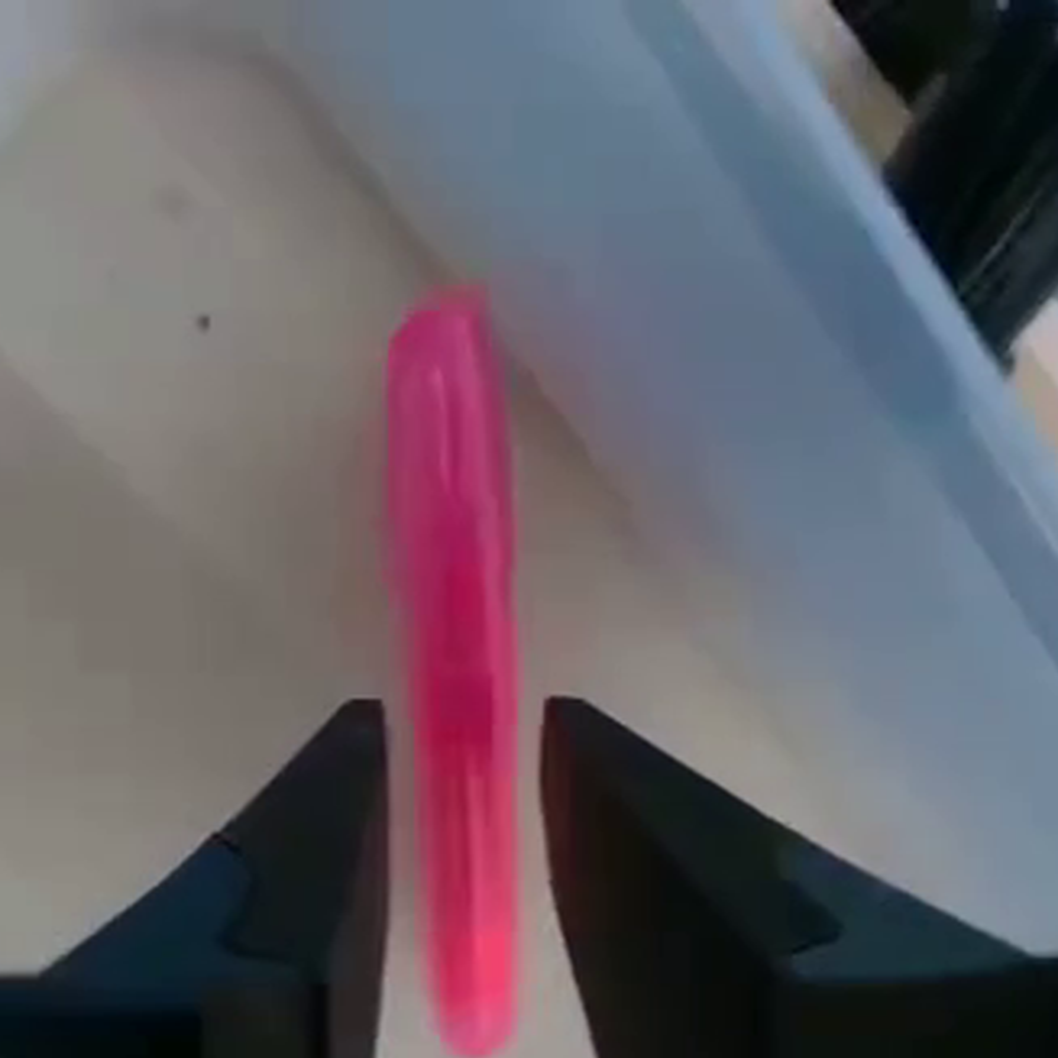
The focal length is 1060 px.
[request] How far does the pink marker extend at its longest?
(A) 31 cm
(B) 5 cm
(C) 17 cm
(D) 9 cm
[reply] (D) 9 cm
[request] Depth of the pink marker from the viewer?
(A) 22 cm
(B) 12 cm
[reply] (B) 12 cm
